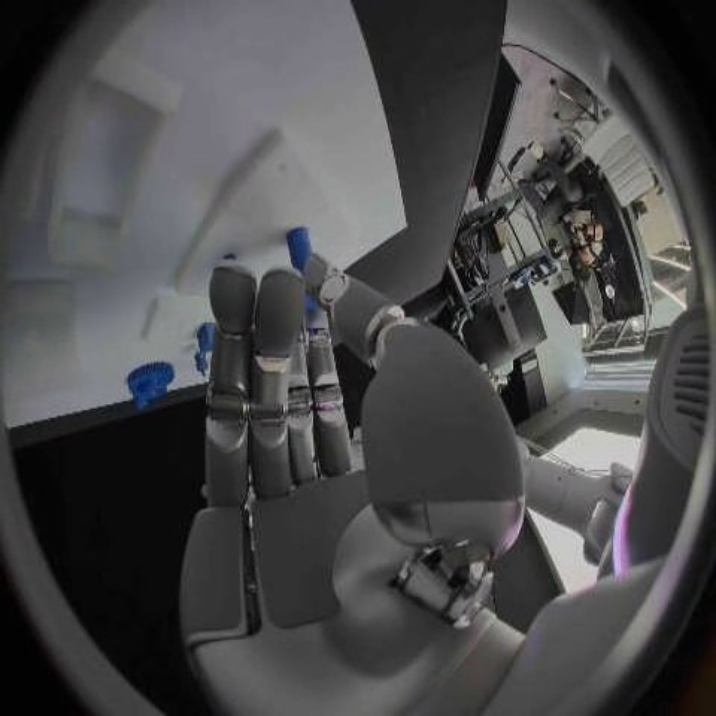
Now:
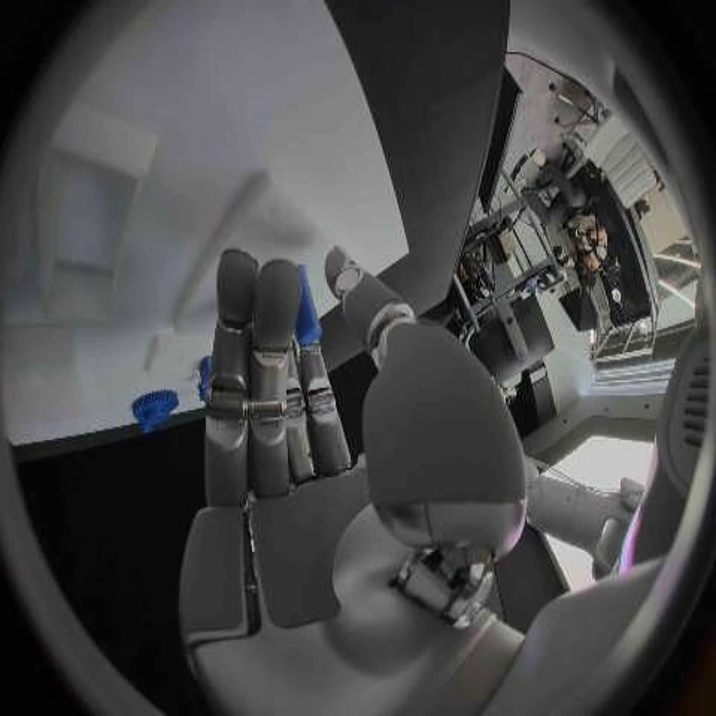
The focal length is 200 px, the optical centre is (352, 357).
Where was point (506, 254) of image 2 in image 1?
[500, 243]
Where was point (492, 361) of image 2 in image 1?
[484, 348]
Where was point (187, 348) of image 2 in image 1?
[187, 312]
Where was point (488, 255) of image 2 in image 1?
[483, 244]
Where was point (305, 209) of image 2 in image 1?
[311, 171]
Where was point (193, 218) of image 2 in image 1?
[205, 170]
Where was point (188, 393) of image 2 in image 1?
[186, 364]
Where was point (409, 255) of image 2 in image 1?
[408, 229]
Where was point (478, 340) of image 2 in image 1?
[470, 327]
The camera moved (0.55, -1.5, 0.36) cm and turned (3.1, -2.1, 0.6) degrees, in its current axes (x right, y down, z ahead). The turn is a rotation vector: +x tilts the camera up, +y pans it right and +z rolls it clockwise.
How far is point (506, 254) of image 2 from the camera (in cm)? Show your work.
Match in image 1: (500, 243)
Lens distortion: too large to triangulate
Depth by eye ≈ 93.9 cm
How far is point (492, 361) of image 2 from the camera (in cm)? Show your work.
Match in image 1: (484, 348)
Lens distortion: too large to triangulate
Depth by eye ≈ 99.6 cm
